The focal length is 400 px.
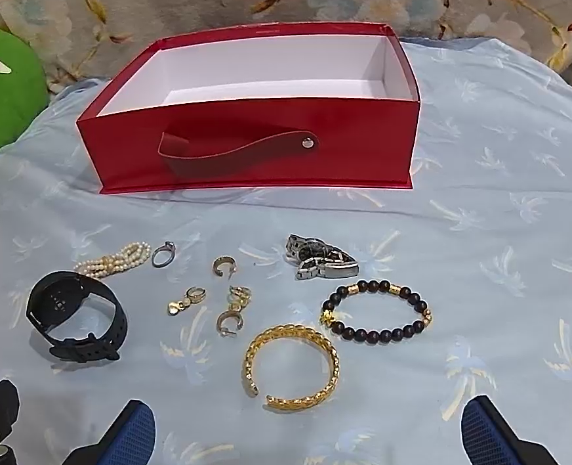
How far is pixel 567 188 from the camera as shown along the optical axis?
382mm

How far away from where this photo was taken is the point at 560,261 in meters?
0.30

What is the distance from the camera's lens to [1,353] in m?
0.26

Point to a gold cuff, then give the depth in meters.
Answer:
(291, 370), 0.243 meters

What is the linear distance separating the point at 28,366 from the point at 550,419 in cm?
37.1

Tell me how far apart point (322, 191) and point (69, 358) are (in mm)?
263

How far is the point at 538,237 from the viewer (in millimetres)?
321

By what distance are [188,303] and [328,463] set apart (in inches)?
5.95

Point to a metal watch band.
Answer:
(321, 255)

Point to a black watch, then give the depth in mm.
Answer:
(78, 324), 283 mm

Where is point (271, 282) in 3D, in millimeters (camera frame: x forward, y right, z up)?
(300, -11, -36)

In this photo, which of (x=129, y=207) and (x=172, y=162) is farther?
(x=129, y=207)

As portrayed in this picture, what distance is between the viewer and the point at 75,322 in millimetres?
284

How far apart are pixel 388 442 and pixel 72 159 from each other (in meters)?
0.50

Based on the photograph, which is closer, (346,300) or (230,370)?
(230,370)

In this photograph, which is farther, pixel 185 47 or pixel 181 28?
pixel 181 28

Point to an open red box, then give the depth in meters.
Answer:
[255,150], 0.351 meters

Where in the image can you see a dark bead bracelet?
[376,310]

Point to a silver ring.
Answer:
[163, 253]

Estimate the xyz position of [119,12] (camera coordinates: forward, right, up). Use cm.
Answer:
(59.2, -28.9, 39.0)

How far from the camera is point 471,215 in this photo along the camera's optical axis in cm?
34.7

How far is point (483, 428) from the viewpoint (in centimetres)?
8.9

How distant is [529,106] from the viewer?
50.9 cm
